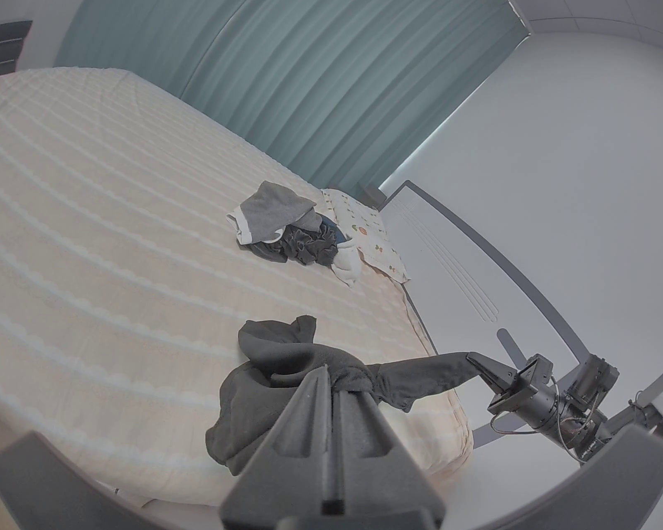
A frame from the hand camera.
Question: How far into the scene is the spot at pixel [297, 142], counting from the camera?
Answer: about 148.7 cm

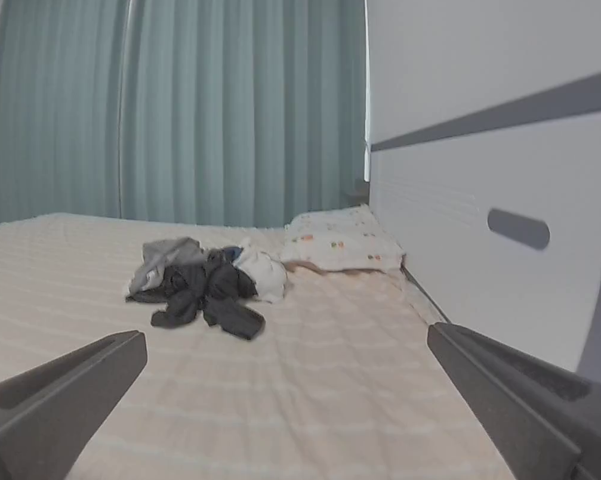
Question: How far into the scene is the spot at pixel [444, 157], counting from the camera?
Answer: about 67.7 cm

